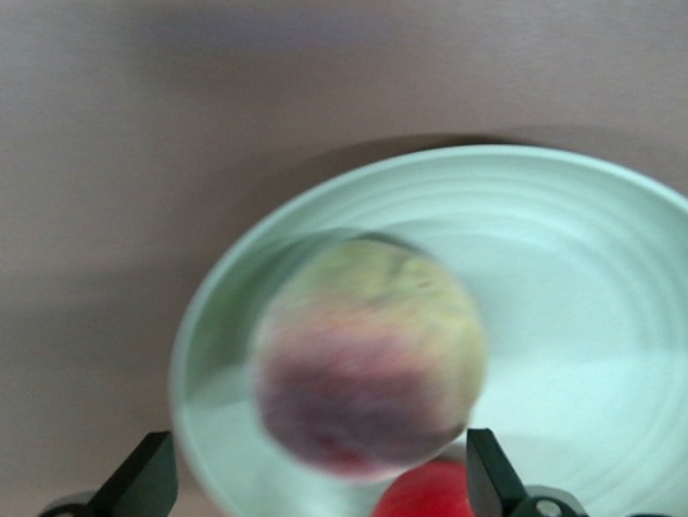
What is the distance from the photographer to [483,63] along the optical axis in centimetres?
15.4

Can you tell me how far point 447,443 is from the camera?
15.1 centimetres

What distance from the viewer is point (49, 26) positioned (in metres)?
0.159

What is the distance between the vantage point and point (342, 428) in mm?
144

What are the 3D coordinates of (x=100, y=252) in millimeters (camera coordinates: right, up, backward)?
(-96, 2, -196)

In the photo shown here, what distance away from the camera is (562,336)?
192 millimetres

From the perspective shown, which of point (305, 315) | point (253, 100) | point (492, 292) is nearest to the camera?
point (305, 315)

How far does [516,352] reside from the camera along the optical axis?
198 mm

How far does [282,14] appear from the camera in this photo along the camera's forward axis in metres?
0.153

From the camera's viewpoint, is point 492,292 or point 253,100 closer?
point 253,100

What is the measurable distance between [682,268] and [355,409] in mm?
123

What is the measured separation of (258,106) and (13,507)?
0.265m

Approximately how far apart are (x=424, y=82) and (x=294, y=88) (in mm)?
42

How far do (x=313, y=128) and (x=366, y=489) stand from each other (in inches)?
6.75

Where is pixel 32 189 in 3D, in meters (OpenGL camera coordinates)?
(-0.117, 0.026, -0.186)

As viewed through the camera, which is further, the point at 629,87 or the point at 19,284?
the point at 19,284

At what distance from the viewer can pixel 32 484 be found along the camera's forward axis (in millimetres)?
263

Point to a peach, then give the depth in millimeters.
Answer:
(369,354), 140 millimeters
